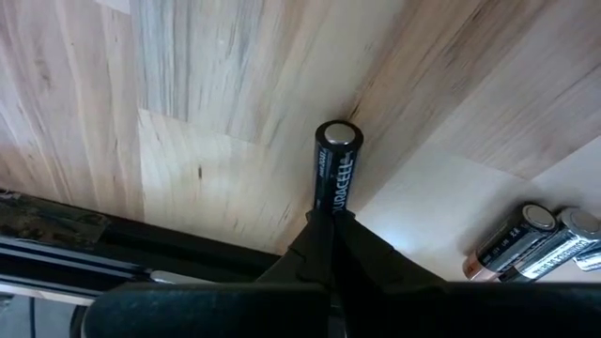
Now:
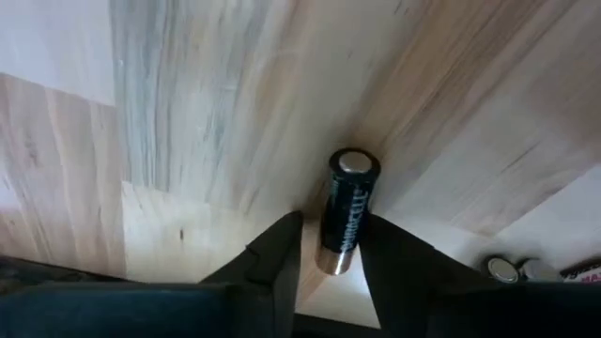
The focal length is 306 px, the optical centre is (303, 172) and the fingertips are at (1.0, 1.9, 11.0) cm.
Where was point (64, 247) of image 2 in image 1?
[82, 186]
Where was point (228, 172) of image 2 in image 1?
[251, 96]
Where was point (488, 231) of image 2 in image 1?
[524, 175]
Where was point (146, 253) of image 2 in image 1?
[164, 194]
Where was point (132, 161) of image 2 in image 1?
[149, 83]
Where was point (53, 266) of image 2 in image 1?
[73, 206]
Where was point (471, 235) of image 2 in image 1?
[507, 177]
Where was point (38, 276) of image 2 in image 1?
[57, 215]
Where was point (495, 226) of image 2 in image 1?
[536, 167]
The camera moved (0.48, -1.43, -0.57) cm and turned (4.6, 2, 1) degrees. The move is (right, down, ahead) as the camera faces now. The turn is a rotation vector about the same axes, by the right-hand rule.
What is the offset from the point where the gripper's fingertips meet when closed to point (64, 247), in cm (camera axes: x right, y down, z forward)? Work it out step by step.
Match in image 1: (82, 186)
Lens distortion: small
With the camera's turn undone = (82, 186) rotated by (-4.6, -2, -1) degrees = (64, 216)
Shift in y = 216 - 247 = -31 px
Pixels from centre = 216 - 172 = 44 px
Depth = (focal length · move down - pixels from centre · move ahead) / shift = (306 · (-1.43) - 44 · (-0.57)) / (-31) = (-437.58 - (-25.08)) / (-31) = -412.5 / (-31) = 13.3 cm
Right of the camera ≈ -10.6 cm
Down from the camera ≈ 3.3 cm
From the fingertips = (right, down, depth) - fingertips = (-10.6, 3.3, 13.3) - (1.0, 1.9, 11.0) = (-11.6, 1.4, 2.3) cm
Between the fingers? no
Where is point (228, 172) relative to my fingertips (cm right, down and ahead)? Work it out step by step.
Match in image 1: (251, 96)
Lens distortion: small
With the camera's turn undone = (251, 96) rotated by (-4.6, -2, -1) degrees = (240, 122)
Shift in y = 122 - 172 = -50 px
Pixels from centre = 122 - 172 = -50 px
Depth = (focal length · move down - pixels from centre · move ahead) / shift = (306 · (-1.43) - (-50) · (-0.57)) / (-50) = (-437.58 - 28.5) / (-50) = -466.08 / (-50) = 9.3 cm
Right of the camera = (x - centre x) · depth / focal length = (228 - 303) · 9.3 / 306 = -2.3 cm
Down from the camera = (y - centre y) · depth / focal length = (172 - 172) · 9.3 / 306 = 0.0 cm
From the fingertips = (right, down, depth) - fingertips = (-2.3, 0.0, 9.3) - (1.0, 1.9, 11.0) = (-3.3, -1.9, -1.7) cm
Between the fingers? no
